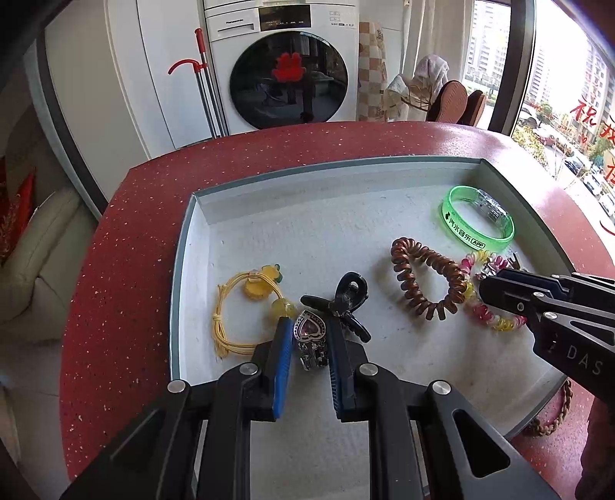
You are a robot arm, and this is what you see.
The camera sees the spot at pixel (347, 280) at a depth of 126 millimetres.
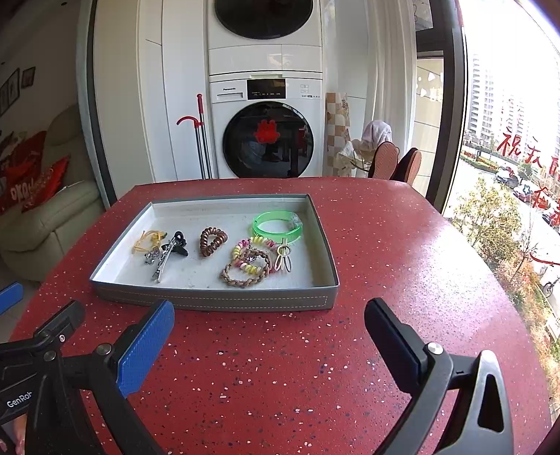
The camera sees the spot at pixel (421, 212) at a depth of 411 millimetres.
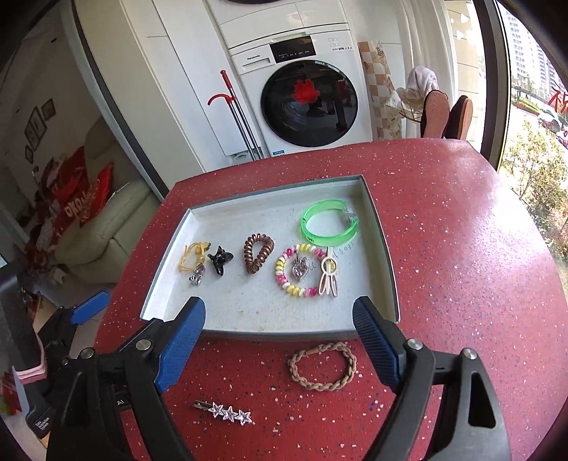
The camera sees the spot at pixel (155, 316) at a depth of 251 millimetres.
